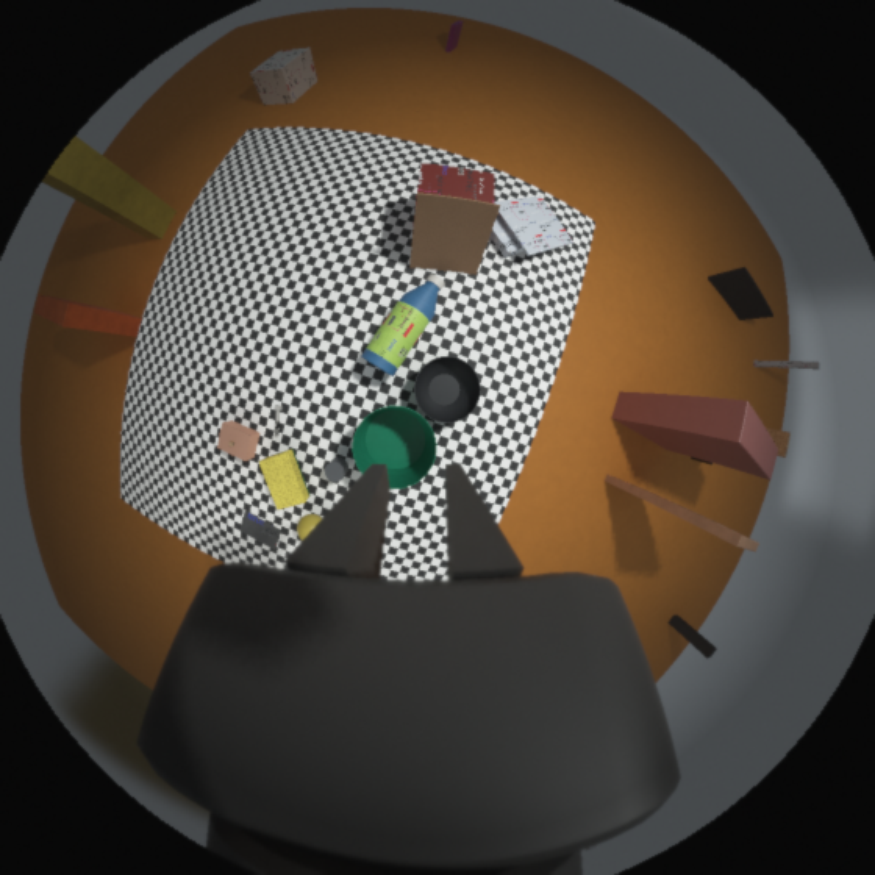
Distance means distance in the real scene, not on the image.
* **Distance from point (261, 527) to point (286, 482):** 142 millimetres
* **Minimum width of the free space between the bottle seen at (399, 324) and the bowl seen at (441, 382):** 31 millimetres
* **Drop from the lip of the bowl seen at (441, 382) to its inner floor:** 40 millimetres
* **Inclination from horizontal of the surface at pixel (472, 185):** 0°
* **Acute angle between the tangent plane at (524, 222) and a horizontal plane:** 13°
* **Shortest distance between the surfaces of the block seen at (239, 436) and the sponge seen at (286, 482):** 25 millimetres
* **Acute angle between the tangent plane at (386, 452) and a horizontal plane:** 0°
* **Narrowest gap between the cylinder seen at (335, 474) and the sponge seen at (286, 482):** 53 millimetres
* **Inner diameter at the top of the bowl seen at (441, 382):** 102 millimetres
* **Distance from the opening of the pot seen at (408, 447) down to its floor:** 77 millimetres
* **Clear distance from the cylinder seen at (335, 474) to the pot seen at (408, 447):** 36 millimetres
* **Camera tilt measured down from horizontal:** 79°
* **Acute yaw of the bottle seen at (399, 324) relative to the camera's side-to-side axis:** 57°
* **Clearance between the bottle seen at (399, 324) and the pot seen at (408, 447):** 46 millimetres
